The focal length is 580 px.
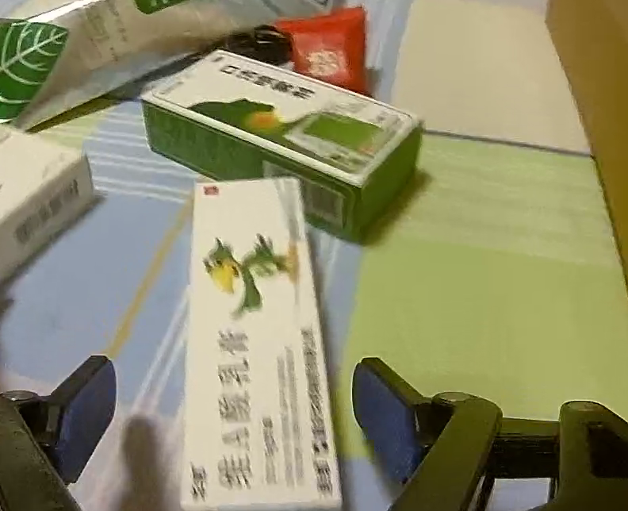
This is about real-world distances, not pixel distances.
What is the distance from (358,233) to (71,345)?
115 mm

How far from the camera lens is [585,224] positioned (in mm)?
246

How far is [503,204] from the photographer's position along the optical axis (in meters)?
0.25

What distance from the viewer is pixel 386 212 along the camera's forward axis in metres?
0.25

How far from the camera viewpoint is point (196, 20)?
1.023 ft

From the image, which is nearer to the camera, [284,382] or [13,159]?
[284,382]

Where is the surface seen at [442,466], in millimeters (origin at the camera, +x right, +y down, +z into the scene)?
(18, 29, 78)

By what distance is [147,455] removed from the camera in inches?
6.60

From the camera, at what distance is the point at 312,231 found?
0.781 ft

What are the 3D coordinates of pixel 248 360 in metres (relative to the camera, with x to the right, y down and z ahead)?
(-0.015, 0.024, 0.133)

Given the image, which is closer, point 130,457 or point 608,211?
point 130,457

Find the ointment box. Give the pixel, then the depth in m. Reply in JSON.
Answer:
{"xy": [258, 353], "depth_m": 0.134}

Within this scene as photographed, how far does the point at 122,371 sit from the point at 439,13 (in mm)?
320

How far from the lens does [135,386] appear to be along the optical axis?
0.605 ft

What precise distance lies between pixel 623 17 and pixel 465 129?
0.10 metres

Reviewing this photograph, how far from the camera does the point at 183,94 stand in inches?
10.02

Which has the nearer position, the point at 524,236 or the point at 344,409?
the point at 344,409

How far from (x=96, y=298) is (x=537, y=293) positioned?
6.58 inches
